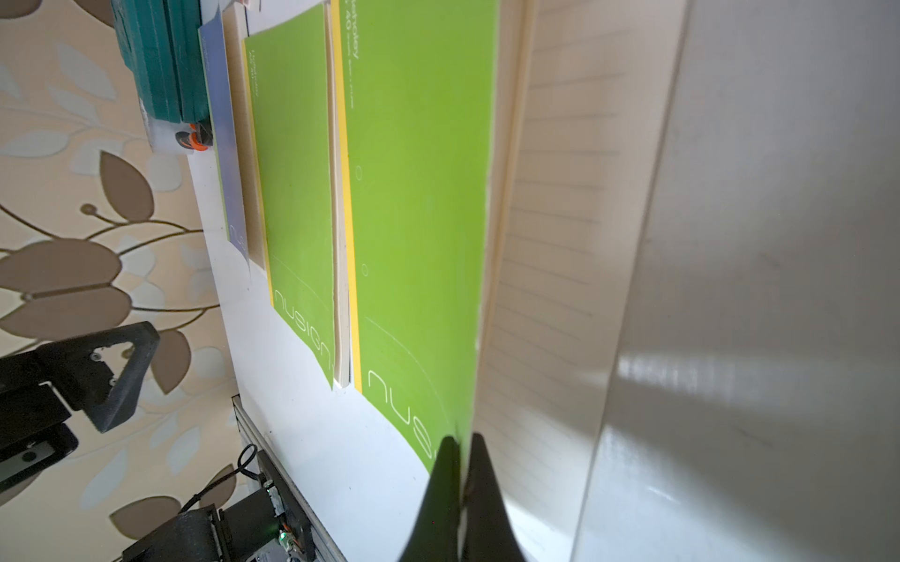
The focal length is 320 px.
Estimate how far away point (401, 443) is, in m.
0.187
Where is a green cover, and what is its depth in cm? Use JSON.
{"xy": [286, 51], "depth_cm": 19.3}
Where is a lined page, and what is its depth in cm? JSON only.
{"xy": [604, 51], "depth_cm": 7.6}
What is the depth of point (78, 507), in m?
0.540
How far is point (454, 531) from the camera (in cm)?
6.4
